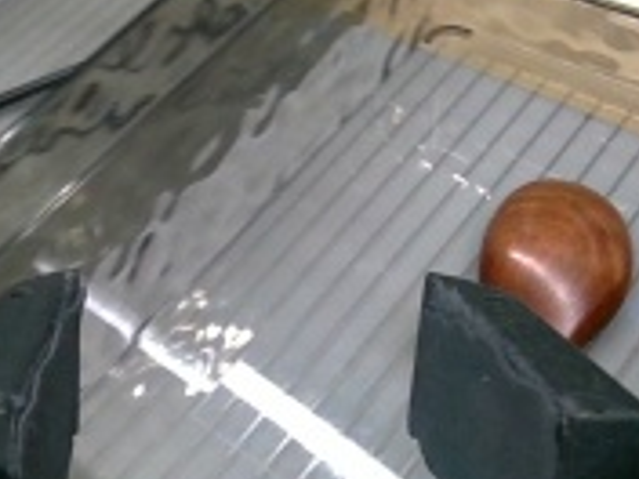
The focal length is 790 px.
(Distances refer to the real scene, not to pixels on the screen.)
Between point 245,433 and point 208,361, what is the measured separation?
2.7 centimetres

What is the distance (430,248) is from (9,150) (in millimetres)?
135

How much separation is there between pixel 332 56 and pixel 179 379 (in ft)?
0.405

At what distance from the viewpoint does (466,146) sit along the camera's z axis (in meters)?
0.290

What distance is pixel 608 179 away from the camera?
0.278m

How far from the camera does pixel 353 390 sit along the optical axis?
0.772 ft

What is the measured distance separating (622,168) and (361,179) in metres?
0.083

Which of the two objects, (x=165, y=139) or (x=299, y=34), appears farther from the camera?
(x=299, y=34)

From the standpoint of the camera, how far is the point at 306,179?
284 millimetres

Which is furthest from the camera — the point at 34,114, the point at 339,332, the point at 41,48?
the point at 41,48

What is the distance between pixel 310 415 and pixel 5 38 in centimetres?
22.7

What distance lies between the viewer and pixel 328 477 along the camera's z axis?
0.220 m

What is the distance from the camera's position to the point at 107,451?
22.5 centimetres

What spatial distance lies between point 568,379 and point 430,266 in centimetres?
18.0

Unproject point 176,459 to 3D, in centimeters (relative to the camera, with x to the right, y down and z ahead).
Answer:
(-4.1, 6.4, 22.3)

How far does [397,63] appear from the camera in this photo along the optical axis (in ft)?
1.033

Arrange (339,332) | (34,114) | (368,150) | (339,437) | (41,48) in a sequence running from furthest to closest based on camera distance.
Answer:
(41,48) → (368,150) → (339,332) → (339,437) → (34,114)

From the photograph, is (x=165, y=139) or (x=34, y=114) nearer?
(x=34, y=114)

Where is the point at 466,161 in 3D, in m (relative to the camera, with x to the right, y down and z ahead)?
(0.049, -0.026, 0.286)

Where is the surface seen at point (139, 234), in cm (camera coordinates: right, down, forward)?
(-5.5, -0.2, 23.7)

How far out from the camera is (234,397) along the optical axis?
0.769ft

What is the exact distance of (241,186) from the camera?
0.269 m
